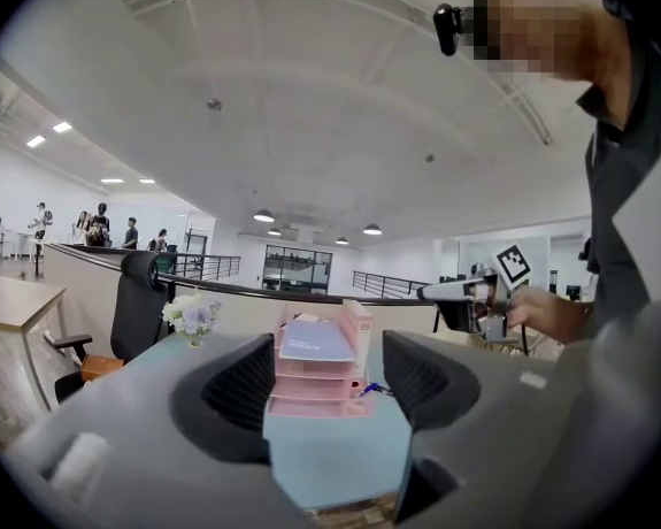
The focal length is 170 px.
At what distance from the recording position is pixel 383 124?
224.0 centimetres

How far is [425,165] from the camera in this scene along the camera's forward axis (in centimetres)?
300.9

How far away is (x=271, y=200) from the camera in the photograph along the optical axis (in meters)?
4.916

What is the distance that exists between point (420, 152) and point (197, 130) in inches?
156.59

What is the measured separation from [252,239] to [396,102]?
647.2cm

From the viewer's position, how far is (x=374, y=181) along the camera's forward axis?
3.815 m

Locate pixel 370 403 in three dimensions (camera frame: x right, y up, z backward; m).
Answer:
(0.131, -0.450, -0.479)

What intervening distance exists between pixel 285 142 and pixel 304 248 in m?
4.596

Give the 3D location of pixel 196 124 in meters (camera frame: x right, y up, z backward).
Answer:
(-2.125, 2.172, -1.789)

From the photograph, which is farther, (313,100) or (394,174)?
(394,174)

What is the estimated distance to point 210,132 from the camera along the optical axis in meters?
2.136

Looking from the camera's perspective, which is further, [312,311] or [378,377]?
[312,311]

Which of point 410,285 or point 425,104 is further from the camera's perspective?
point 410,285

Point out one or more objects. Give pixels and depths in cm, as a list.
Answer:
- organizer (313,385): 47.0 cm
- notebook (315,338): 48.1 cm

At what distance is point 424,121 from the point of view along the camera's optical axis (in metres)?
2.022

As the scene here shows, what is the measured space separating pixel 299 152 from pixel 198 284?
128.34 inches

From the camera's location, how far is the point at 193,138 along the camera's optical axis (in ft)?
6.341

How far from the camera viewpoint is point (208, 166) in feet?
8.680
